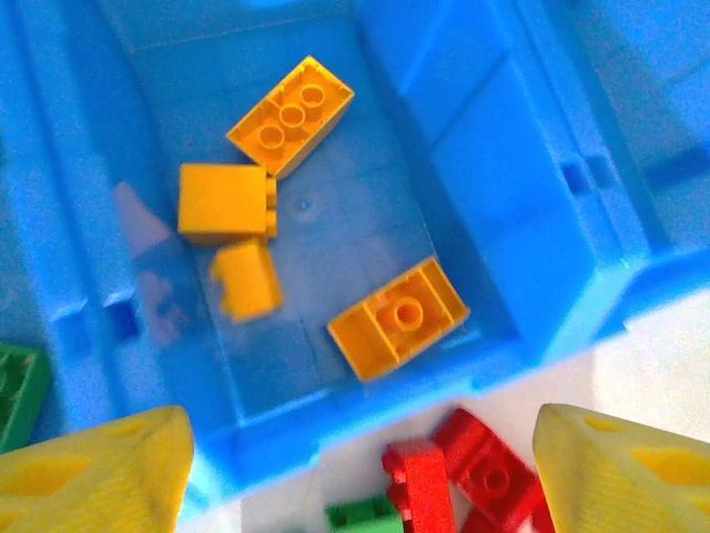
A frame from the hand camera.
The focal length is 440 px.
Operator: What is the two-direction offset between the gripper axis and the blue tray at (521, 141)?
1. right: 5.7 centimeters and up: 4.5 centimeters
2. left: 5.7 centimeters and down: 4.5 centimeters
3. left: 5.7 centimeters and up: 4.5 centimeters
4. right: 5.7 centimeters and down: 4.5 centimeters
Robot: 1
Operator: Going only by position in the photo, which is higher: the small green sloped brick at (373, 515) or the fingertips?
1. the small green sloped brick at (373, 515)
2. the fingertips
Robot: 2
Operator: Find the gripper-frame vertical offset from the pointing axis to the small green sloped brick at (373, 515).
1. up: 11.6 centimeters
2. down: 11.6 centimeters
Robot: 2
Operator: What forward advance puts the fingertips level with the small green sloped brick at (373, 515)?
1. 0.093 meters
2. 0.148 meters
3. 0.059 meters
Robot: 3
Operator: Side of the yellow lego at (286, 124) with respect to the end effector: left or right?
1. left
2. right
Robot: 1
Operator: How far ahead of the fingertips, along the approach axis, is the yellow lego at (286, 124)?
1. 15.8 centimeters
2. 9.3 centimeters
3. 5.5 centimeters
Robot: 1
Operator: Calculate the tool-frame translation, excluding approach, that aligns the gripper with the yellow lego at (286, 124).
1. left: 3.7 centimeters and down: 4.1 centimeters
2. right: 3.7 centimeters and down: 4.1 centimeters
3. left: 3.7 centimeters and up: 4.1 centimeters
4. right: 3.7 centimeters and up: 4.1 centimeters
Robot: 3
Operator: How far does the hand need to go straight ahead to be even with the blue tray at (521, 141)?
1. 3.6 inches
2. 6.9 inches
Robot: 1
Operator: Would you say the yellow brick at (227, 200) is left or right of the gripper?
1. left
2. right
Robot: 1
